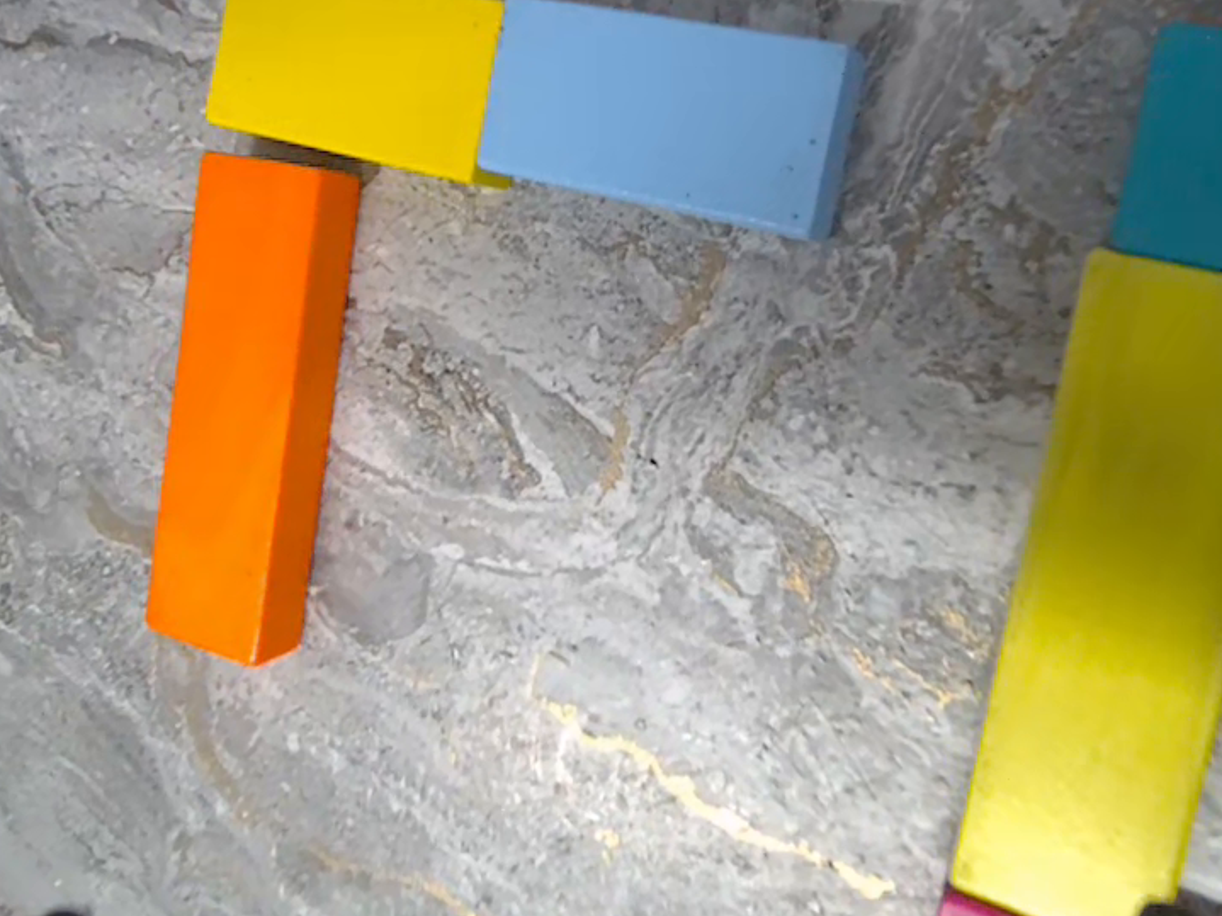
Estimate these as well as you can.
**the orange block at x=269, y=269 broader than 2 centimeters**
yes

**How far does the camera sit from the yellow block at x=1187, y=345? No need to be exact.**
16 centimeters

**Could you estimate how far the orange block at x=269, y=269 is from the camera? No need to be exact.**
22 centimeters

